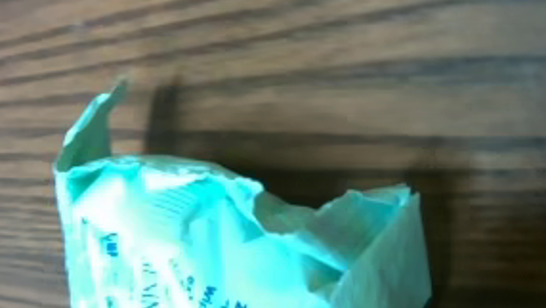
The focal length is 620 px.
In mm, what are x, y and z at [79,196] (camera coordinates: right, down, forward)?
(-30, 7, 100)

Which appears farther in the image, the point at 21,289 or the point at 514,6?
the point at 21,289

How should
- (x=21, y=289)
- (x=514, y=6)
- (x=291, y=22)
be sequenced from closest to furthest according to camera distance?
(x=514, y=6), (x=291, y=22), (x=21, y=289)

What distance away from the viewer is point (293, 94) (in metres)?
0.102

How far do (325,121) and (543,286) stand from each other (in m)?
0.041

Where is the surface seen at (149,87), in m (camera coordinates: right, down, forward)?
(-0.023, -0.012, 0.121)

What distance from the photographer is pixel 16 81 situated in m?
0.145

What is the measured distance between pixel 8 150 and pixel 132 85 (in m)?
0.047

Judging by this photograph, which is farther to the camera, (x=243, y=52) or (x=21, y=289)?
(x=21, y=289)

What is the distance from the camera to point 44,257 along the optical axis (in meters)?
0.155

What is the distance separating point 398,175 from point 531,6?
1.22 inches

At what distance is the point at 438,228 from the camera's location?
92mm

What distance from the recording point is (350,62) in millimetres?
95

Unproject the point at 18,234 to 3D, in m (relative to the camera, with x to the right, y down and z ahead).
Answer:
(-0.062, 0.020, 0.160)

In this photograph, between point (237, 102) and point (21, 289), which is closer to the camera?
point (237, 102)

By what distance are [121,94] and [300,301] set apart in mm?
70

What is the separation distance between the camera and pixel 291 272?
7.2 centimetres

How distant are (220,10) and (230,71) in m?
0.010

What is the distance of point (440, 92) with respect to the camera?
87 millimetres

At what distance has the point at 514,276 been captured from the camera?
3.40 inches

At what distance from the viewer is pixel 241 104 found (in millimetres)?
109

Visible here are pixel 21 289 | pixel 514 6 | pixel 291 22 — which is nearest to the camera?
pixel 514 6
